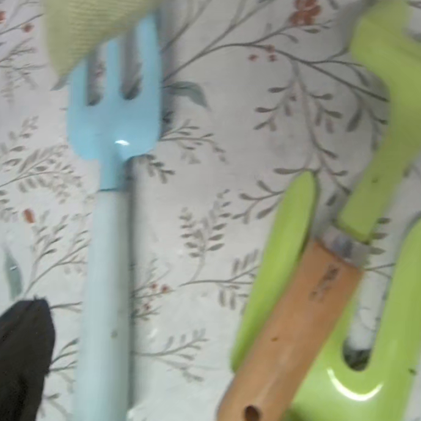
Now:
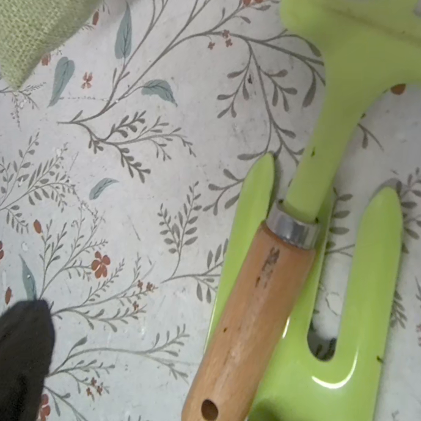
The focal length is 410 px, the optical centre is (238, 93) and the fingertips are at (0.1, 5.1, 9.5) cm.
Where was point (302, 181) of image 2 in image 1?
[358, 204]
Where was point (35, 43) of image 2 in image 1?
[95, 32]
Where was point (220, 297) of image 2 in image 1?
[254, 306]
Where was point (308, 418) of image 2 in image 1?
out of view
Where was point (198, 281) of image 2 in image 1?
[221, 287]
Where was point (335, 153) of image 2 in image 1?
[394, 181]
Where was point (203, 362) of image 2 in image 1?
[237, 368]
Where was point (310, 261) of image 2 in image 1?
[360, 279]
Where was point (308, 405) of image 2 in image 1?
[336, 411]
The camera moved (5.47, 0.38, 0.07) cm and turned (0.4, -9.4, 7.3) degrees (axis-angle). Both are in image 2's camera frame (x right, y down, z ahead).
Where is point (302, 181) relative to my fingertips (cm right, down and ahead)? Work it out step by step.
Same point in image 1: (358, 204)
Lens distortion: small
With the camera's turn undone = (358, 204) rotated by (-0.4, 9.4, -7.3) degrees = (450, 193)
Shift in x = 450 - 302 = 148 px
Pixels from centre = 450 - 238 = 212 px
Depth = (focal length * move right - pixels from centre * move ahead) / shift = (410 * 5.47 - 212 * 0.07) / 148 = (2242.7 - 14.84) / 148 = 2227.86 / 148 = 15.1 cm
Right of the camera ~ 2.3 cm
Down from the camera ~ 3.0 cm
Offset = (right, down, depth) - fingertips = (2.3, 3.0, 15.1) - (0.1, 5.1, 9.5) = (2.2, -2.1, 5.6) cm
Between the fingers? no
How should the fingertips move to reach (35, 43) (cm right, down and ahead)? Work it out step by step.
Same point in image 1: (95, 32)
Lens distortion: small
With the camera's turn undone = (95, 32) rotated by (-0.4, 9.4, -7.3) degrees = (161, 51)
Shift in x = 161 - 35 = 126 px
Pixels from centre = 161 - 238 = -77 px
Depth = (focal length * move right - pixels from centre * move ahead) / shift = (410 * 5.47 - (-77) * 0.07) / 126 = (2242.7 - (-5.39)) / 126 = 2248.09 / 126 = 17.8 cm
Right of the camera ~ -8.9 cm
Down from the camera ~ -2.0 cm
Offset = (right, down, depth) - fingertips = (-8.9, -2.0, 17.8) - (0.1, 5.1, 9.5) = (-9.0, -7.1, 8.3) cm
Between the fingers? no
